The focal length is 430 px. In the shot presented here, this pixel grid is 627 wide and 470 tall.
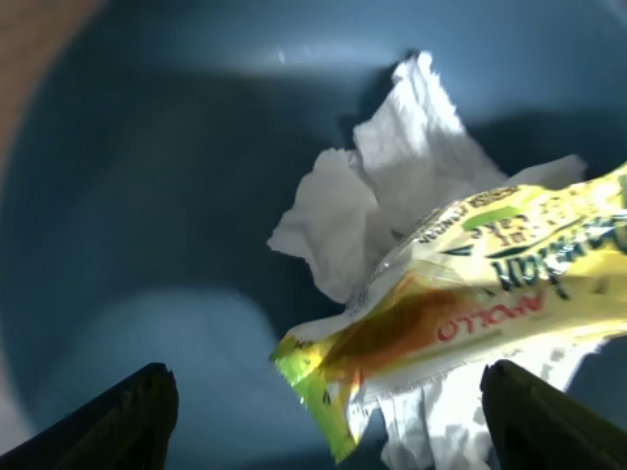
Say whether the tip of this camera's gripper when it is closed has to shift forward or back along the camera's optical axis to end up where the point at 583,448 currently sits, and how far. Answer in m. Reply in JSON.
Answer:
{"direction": "back", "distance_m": 0.036}

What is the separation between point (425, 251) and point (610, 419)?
77mm

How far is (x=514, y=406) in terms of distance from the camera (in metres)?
0.080

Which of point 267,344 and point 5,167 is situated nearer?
point 5,167

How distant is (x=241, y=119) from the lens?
6.14 inches

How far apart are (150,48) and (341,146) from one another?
0.233 feet

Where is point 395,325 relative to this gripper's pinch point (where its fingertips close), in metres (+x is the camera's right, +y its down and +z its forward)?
(0.022, -0.007, 0.029)

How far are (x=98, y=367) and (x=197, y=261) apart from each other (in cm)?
4.7

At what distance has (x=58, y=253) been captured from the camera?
13.0 cm

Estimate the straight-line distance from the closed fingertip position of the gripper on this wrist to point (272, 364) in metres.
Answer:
0.072

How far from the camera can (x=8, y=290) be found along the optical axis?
0.395ft

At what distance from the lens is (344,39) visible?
14.6 centimetres

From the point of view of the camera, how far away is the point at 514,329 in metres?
0.114

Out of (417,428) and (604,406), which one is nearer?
(604,406)

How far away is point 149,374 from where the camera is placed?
0.280ft

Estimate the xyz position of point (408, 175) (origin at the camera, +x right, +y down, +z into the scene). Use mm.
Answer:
(33, -21, 147)

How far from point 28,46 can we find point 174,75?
7.8 centimetres

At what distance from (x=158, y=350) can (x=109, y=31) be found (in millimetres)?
103

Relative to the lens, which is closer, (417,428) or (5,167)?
(5,167)

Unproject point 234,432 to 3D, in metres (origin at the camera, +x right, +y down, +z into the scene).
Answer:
(-0.028, 0.070, 0.150)

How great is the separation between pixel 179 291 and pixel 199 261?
0.013 m

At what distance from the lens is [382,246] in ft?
0.471

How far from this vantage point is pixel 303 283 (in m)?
0.162

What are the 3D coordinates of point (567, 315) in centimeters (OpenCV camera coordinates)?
(6.8, 2.2, 11.1)

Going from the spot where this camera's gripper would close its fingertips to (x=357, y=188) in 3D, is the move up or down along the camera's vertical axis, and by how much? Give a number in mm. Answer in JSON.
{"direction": "up", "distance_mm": 50}
